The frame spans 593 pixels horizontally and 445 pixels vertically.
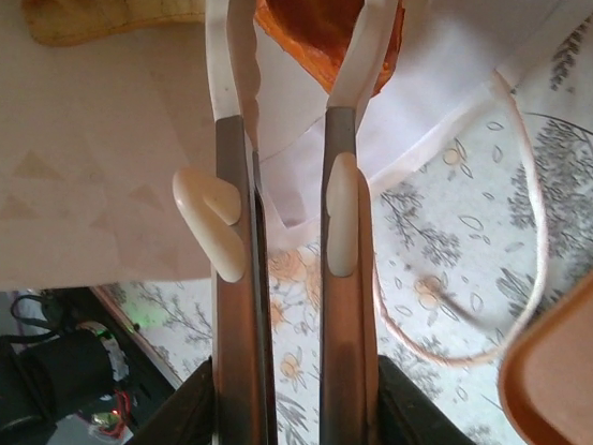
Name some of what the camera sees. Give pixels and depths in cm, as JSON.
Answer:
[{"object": "brown pastry", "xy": [311, 26], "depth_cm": 13.7}]

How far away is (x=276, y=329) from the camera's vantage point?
0.874 feet

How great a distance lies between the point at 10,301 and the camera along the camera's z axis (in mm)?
457

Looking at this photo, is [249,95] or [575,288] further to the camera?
[575,288]

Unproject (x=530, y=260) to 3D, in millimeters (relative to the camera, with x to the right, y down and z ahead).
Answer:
(103, 17, 184)

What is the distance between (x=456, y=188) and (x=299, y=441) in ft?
0.627

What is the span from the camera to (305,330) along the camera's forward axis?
0.254m

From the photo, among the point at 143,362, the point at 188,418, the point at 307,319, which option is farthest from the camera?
the point at 143,362

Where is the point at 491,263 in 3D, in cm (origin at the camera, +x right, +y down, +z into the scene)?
(9.0, 1.9, 19.3)

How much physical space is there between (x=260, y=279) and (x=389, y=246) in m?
0.144

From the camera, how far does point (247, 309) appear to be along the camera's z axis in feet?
0.264

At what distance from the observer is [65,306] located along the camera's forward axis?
15.17 inches

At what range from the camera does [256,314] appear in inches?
3.19

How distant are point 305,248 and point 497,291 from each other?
0.339 feet

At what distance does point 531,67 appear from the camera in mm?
174

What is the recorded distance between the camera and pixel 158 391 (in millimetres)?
332

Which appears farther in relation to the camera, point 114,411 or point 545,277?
point 114,411

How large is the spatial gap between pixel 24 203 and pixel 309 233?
14.3 cm
